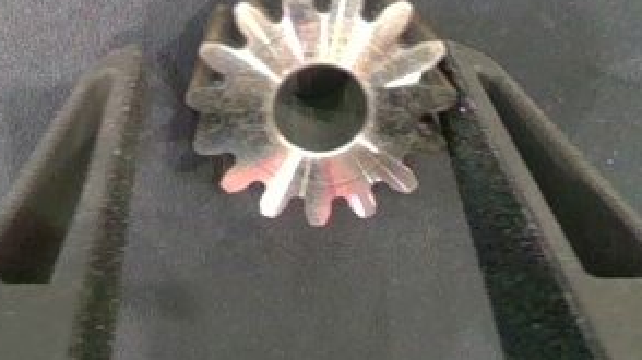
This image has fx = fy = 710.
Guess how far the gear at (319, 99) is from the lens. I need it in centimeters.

Roughly 11.7 cm

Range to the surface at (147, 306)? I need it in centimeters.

Roughly 15.8 cm

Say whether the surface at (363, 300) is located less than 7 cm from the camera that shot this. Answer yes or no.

No

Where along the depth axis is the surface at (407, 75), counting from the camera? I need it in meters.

Roughly 0.111 m

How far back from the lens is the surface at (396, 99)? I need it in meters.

Roughly 0.112 m

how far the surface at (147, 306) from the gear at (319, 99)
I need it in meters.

Roughly 0.070 m

